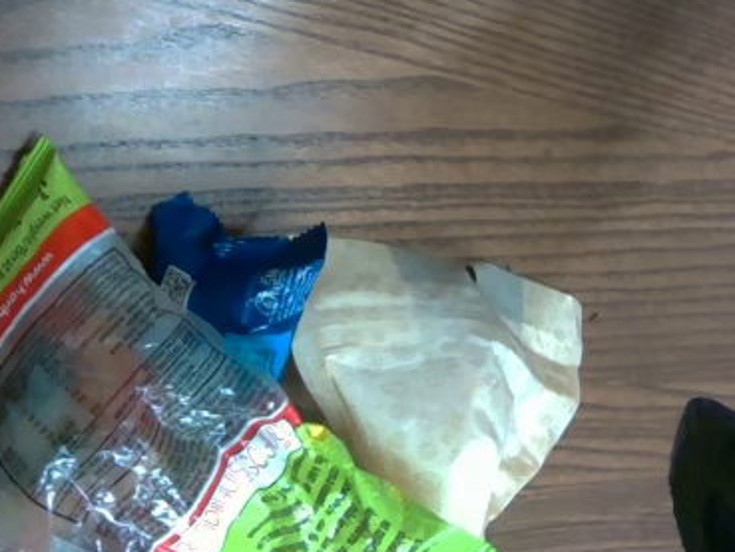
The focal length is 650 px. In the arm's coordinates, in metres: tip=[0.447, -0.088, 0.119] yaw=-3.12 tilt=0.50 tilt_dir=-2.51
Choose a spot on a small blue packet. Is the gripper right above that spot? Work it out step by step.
Small blue packet: at (242, 276)
Spot straight below the gripper: (174, 264)
Error right in the picture: about 0.016 m
Error up in the picture: about -0.001 m
Picture right, in the arm's axes = (cos(yaw), sin(yaw)) = (cos(-3.12), sin(-3.12)) = (-1.000, -0.022)
Picture up, in the arm's axes = (-sin(yaw), cos(yaw)) = (0.022, -1.000)
Move = error right * picture right + error up * picture up = 0.016 * (-1.000, -0.022) + (-0.001) * (0.022, -1.000) = (-0.016, 0.001) m
Goal = tip + move = (0.447, -0.088) + (-0.016, 0.001) = (0.431, -0.087) m
Distance to move = sqrt((-0.016)^2 + 0.001^2) = 0.016 m
Lined up (within 0.02 m)? 0.016 < 0.02, so yes
